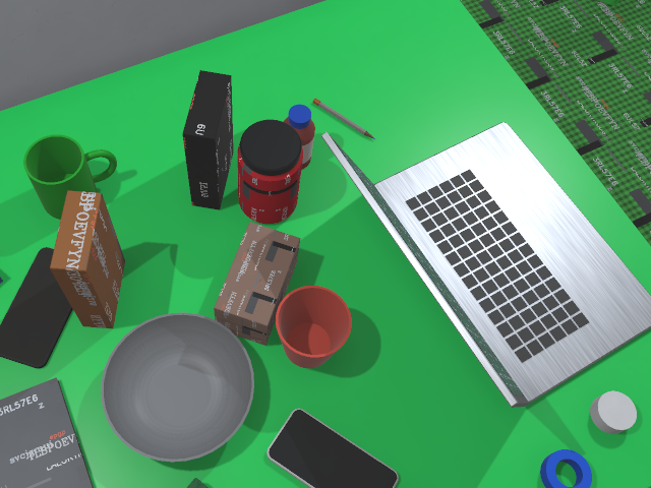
What's the depth to the spot at pixel <119, 281>?

0.927 m.

the depth at the phone at <326, 456>?

0.861 m.

Give me the range from the camera to the cap at <613, 412>.

0.906 m.

